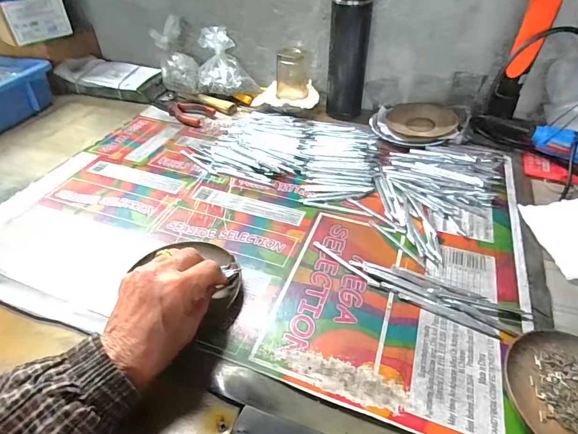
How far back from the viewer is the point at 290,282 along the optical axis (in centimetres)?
38.8

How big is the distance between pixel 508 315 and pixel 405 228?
0.14m

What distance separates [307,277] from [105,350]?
202mm

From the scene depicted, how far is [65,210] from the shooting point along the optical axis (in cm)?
46.3

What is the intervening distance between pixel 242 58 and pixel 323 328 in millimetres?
568

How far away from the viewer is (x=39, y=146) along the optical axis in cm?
56.7

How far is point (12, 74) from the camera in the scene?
612mm

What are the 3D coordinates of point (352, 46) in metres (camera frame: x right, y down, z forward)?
(0.103, -0.275, 0.592)

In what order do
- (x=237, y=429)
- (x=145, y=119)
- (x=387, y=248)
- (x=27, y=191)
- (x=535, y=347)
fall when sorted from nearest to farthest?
1. (x=237, y=429)
2. (x=535, y=347)
3. (x=387, y=248)
4. (x=27, y=191)
5. (x=145, y=119)

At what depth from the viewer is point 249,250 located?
0.42 meters

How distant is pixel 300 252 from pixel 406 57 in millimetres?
418

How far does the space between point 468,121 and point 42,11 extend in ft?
2.51

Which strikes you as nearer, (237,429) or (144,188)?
(237,429)

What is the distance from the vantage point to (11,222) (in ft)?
1.46

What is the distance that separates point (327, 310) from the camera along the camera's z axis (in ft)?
1.19

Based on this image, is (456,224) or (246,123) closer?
(456,224)

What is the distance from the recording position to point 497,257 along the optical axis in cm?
41.4

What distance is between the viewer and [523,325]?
1.142 ft

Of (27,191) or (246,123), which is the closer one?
(27,191)

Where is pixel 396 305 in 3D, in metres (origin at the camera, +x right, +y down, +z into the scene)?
(0.107, 0.089, 0.366)

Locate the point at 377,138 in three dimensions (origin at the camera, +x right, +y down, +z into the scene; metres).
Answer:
(0.137, -0.122, 0.570)

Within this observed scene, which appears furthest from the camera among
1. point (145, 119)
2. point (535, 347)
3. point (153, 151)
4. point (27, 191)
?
point (145, 119)

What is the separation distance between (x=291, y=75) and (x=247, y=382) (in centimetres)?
54.5
